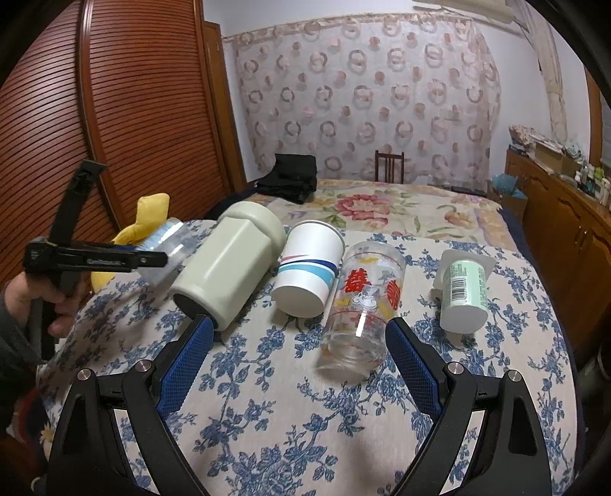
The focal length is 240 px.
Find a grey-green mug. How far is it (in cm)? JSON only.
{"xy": [228, 263], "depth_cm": 21.7}
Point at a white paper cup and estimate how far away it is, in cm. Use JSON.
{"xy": [307, 267], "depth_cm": 21.4}
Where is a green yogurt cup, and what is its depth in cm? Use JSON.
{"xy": [463, 293], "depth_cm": 16.5}
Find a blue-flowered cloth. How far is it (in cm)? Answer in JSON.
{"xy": [290, 419], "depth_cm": 14.6}
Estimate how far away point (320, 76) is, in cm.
153.1
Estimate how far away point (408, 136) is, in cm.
157.9
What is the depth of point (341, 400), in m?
0.15
